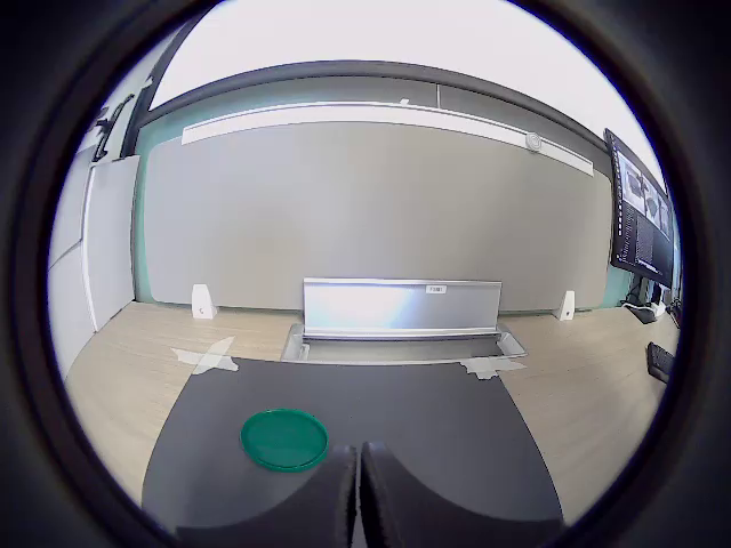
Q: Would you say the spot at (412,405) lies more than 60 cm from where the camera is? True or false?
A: False.
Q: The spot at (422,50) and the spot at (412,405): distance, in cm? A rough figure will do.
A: About 51 cm.
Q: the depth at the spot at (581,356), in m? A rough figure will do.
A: Looks like 0.39 m.
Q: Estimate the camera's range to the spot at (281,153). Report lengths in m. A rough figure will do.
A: I'd say 0.42 m.
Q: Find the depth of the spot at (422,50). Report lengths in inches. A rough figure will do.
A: That's 14 in.
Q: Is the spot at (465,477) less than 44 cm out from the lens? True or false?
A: True.
